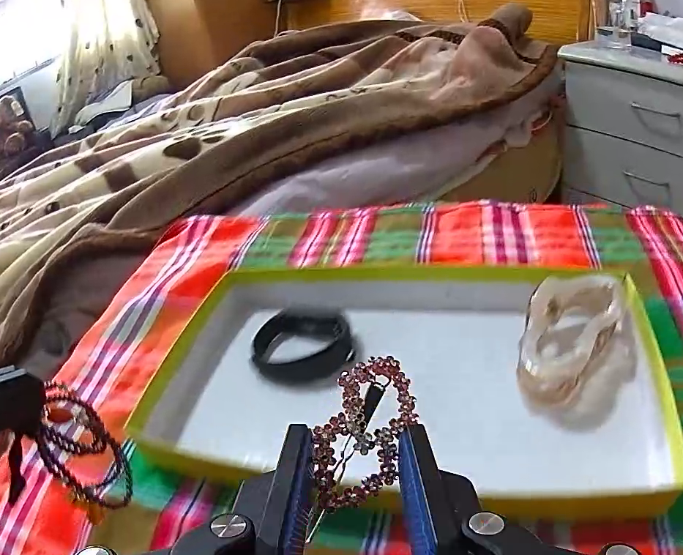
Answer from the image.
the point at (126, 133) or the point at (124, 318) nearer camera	point at (124, 318)
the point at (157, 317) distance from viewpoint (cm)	34.9
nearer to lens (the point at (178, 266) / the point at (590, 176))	point at (178, 266)
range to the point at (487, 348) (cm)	25.8
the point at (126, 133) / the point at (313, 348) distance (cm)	110.3
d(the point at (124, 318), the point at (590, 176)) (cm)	88.1
